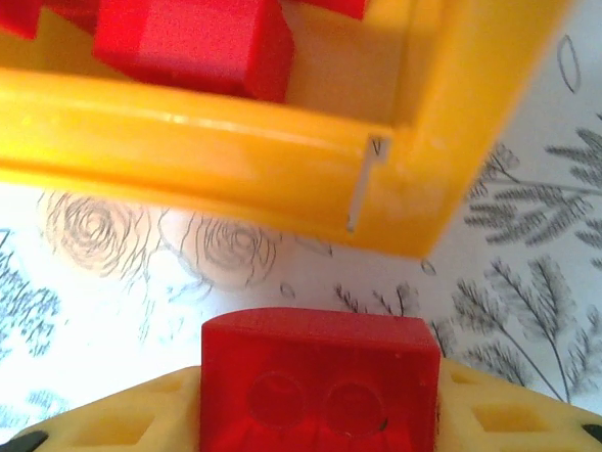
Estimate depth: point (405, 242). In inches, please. 2.8
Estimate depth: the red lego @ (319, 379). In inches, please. 3.0
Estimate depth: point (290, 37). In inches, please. 3.7
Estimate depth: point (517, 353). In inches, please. 4.0
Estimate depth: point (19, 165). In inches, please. 3.1
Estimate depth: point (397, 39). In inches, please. 3.9
